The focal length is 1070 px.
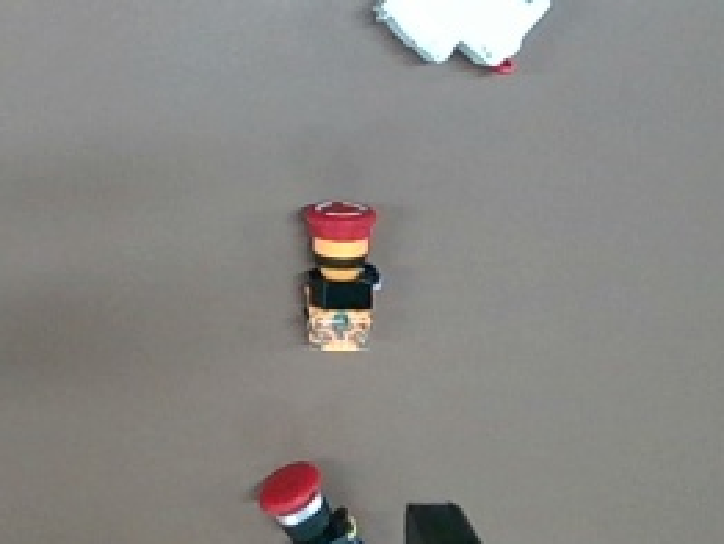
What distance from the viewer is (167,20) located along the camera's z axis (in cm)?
56.9

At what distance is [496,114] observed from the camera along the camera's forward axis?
0.607 metres

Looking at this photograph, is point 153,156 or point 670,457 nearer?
point 153,156

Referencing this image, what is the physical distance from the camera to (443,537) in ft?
0.475

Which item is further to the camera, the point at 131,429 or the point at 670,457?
the point at 670,457

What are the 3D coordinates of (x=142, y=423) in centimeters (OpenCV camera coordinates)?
(-12.7, 8.7, 61.7)

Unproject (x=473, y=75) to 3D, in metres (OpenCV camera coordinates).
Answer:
(0.060, -0.108, 0.600)

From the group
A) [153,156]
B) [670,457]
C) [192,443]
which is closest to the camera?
[153,156]

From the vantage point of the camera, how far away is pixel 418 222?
61.4 centimetres

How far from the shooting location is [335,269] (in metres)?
0.587

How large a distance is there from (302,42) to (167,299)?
16.3cm

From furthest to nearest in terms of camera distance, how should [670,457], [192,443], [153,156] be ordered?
[670,457], [192,443], [153,156]

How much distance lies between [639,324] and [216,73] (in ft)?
0.906

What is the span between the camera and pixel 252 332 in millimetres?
614

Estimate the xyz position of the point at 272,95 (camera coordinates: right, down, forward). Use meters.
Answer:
(-0.050, -0.097, 0.587)

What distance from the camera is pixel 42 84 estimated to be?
56.6cm

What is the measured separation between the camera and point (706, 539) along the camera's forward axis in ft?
2.229

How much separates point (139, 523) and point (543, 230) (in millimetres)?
285

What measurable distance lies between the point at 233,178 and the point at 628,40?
229 millimetres

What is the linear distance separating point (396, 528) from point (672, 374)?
17.9 cm

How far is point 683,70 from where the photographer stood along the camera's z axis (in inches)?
24.26

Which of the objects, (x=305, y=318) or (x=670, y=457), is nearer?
(x=305, y=318)

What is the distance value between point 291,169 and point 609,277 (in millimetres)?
188
